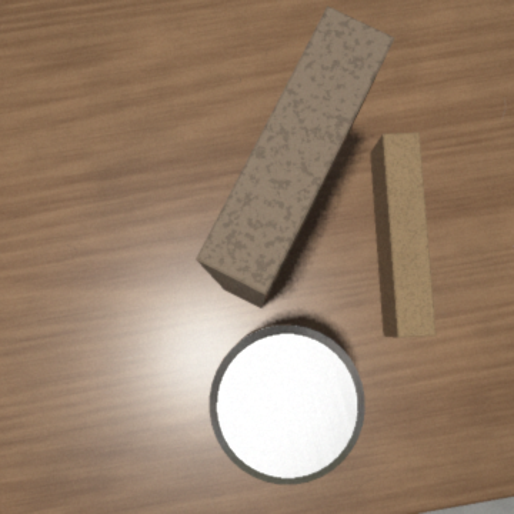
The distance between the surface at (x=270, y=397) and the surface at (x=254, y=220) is 84 mm.
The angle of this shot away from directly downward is 7 deg.
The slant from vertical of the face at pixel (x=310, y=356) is 90 deg.
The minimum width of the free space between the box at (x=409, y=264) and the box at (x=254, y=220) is 26 mm.
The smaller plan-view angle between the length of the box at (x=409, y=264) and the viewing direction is 3 deg.
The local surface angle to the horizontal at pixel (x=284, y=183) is 0 deg.
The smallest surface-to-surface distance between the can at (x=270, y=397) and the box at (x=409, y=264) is 39 mm.
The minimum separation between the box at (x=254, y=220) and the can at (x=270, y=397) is 11 mm.
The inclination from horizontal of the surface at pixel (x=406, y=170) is 0 deg.
